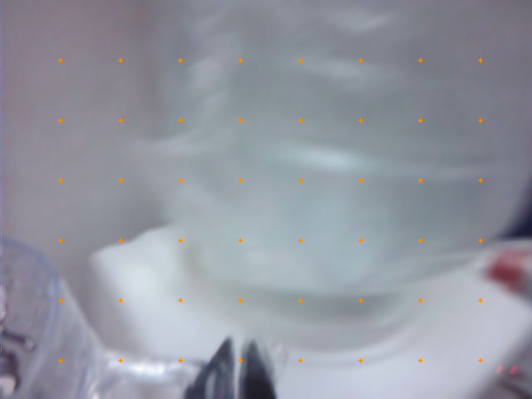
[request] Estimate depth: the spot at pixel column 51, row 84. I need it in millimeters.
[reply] 307
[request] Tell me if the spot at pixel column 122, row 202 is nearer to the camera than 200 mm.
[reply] no
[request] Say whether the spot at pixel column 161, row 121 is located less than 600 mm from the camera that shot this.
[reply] yes
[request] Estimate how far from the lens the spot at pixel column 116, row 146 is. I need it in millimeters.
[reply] 348
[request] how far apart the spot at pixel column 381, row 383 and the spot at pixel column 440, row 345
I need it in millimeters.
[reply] 65
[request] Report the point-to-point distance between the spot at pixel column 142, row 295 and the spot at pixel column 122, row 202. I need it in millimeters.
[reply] 120
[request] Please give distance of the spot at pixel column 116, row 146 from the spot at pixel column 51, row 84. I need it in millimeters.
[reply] 70
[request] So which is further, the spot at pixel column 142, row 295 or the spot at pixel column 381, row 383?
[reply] spot at pixel column 142, row 295
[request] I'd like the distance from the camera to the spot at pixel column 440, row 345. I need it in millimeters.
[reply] 277
